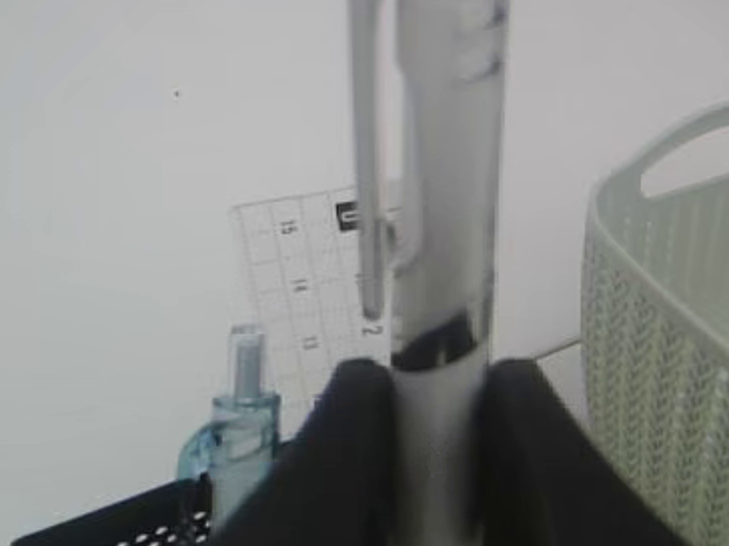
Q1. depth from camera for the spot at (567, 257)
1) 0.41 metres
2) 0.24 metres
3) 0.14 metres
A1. 1)

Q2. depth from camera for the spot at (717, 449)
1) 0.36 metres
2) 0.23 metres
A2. 2)

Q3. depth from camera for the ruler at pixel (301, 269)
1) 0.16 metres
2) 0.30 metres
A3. 1)

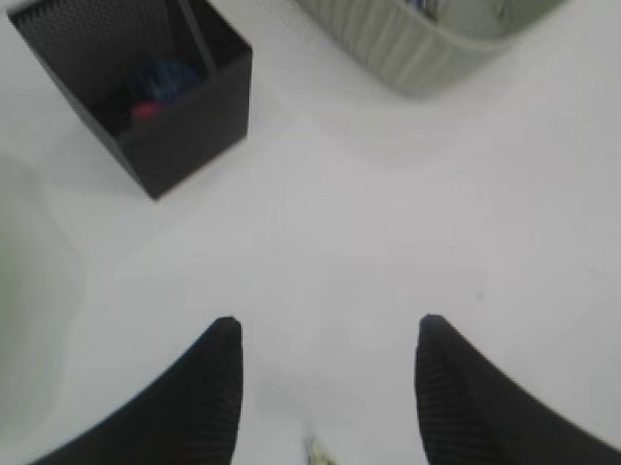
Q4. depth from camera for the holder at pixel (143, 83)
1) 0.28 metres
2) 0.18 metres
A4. 1)

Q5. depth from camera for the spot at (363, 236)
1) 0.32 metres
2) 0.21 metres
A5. 1)

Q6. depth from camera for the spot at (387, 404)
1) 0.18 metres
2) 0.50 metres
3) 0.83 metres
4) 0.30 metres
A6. 4)

